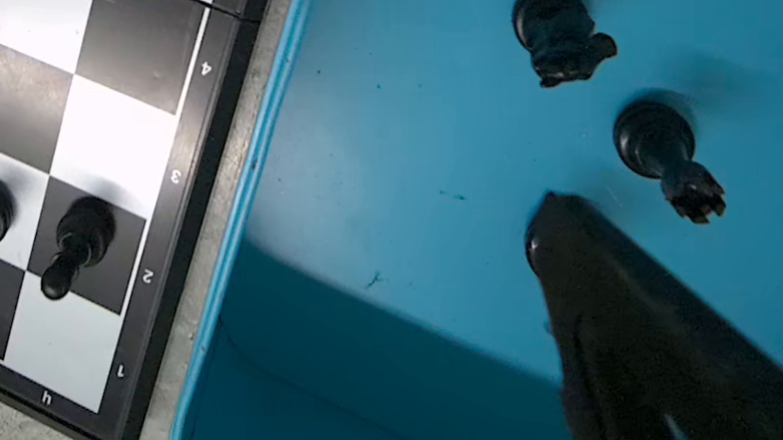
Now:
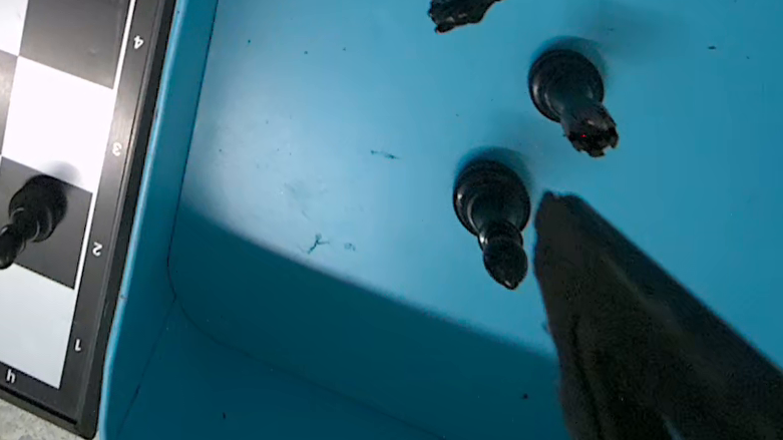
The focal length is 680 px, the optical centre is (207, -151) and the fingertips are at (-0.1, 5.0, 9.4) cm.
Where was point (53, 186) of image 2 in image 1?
[103, 209]
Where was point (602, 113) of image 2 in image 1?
[707, 179]
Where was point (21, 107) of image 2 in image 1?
[73, 127]
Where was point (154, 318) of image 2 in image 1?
[210, 352]
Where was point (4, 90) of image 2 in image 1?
[57, 108]
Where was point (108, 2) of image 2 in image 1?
[176, 25]
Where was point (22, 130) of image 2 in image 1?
[72, 150]
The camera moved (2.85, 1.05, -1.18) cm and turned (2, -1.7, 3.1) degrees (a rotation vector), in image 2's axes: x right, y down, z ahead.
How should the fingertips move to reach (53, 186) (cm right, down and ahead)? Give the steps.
Match in image 1: (103, 209)
Lens distortion: small
Corrected for the turn = (103, 209) rotated by (-2, 1.7, -3.1) degrees = (142, 243)
Disparity in x = 142 - 53 = 89 px
Pixels from centre = 142 - 207 = -65 px
Depth = (focal length * move right - pixels from centre * move ahead) / disparity = (680 * 2.85 - (-65) * (-1.18)) / 89 = (1938 - 76.7) / 89 = 1861.3 / 89 = 20.9 cm
Right of the camera ~ -4.8 cm
Down from the camera ~ 9.8 cm
From the fingertips = (right, down, depth) - fingertips = (-4.8, 9.8, 20.9) - (-0.1, 5.0, 9.4) = (-4.7, 4.8, 11.5) cm
Would closing now pinch that exact spot? no
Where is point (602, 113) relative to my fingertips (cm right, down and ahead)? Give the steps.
Match in image 1: (707, 179)
Lens distortion: small
Corrected for the turn = (707, 179) rotated by (-2, 1.7, -3.1) degrees = (767, 188)
Disparity in x = 767 - 602 = 165 px
Pixels from centre = 767 - 207 = 560 px
Depth = (focal length * move right - pixels from centre * move ahead) / disparity = (680 * 2.85 - 560 * (-1.18)) / 165 = (1938 - (-660.8)) / 165 = 2598.8 / 165 = 15.8 cm
Right of the camera ~ 9.2 cm
Down from the camera ~ 5.8 cm
From the fingertips = (right, down, depth) - fingertips = (9.2, 5.8, 15.8) - (-0.1, 5.0, 9.4) = (9.3, 0.8, 6.4) cm
Would closing now pinch that exact spot? no
